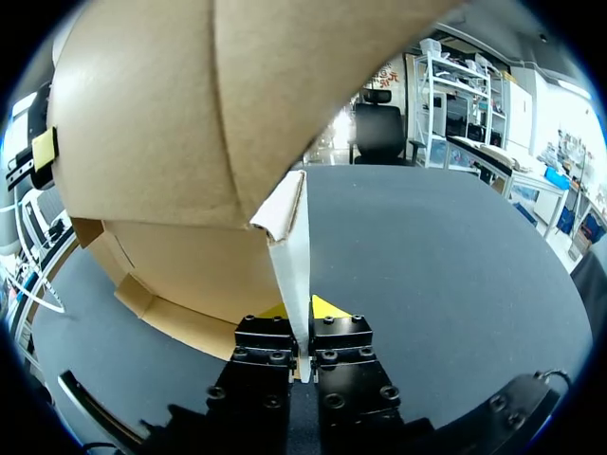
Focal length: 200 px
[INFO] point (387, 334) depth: 13.8 cm.
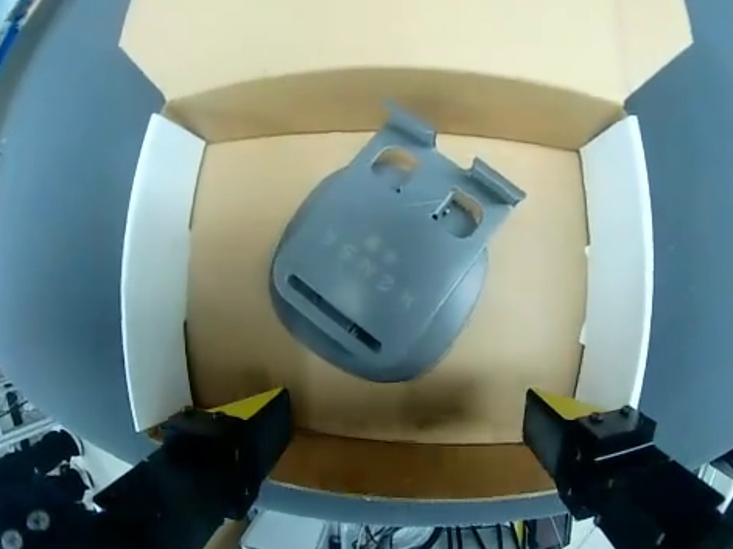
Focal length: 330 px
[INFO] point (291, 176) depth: 14.4 cm.
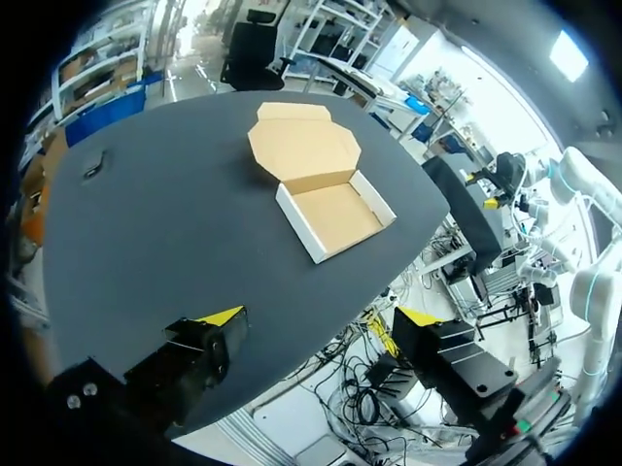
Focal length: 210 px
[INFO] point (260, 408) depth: 65.4 cm.
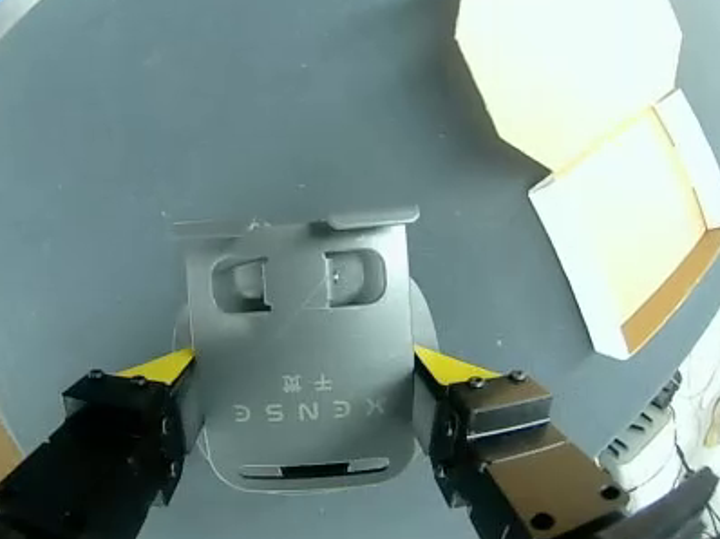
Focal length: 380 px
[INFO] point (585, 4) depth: 19.2 cm.
